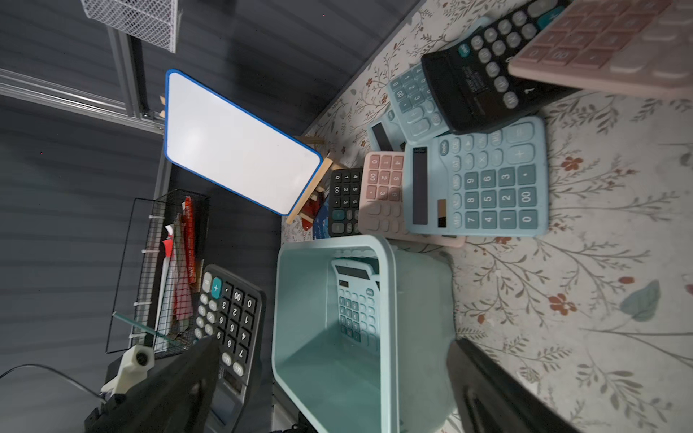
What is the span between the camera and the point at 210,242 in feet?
2.452

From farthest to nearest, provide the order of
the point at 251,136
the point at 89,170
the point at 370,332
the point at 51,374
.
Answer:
the point at 89,170 → the point at 51,374 → the point at 251,136 → the point at 370,332

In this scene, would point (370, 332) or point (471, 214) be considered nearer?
point (471, 214)

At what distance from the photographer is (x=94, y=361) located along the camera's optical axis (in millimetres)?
570

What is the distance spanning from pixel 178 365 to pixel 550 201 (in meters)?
0.325

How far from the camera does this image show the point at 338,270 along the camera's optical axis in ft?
1.586

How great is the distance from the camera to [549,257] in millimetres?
245

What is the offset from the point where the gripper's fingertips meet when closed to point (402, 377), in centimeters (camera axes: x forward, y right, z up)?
(13.0, 6.1, -9.3)

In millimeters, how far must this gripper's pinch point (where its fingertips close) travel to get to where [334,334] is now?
421

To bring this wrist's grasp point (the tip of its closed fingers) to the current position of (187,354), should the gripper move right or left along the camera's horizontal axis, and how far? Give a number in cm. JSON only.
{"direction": "left", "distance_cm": 5.1}

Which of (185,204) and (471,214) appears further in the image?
(185,204)

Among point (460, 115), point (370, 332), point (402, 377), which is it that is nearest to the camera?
point (402, 377)

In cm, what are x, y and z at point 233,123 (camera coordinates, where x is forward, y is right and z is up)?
(44.8, -18.9, 15.2)

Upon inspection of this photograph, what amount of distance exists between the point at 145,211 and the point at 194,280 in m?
0.256

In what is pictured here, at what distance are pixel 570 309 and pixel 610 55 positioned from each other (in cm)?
19.9

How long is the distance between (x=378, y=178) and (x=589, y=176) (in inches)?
8.69

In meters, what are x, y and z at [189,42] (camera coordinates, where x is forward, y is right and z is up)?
(0.513, -0.310, 0.335)

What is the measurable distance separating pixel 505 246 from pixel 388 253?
152 mm

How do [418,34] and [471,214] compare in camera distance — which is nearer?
[471,214]

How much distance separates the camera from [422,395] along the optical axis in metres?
0.245

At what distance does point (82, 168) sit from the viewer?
2.071ft

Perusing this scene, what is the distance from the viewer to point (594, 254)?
22.0 centimetres

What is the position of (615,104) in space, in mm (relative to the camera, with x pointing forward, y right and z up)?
(217, 251, 89)

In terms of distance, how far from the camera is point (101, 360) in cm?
57.7

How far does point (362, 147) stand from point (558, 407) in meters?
0.444

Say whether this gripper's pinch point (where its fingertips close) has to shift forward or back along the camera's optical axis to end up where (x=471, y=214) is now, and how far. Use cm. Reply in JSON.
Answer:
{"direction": "forward", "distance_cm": 18.8}

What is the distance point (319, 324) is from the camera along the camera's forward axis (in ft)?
1.555
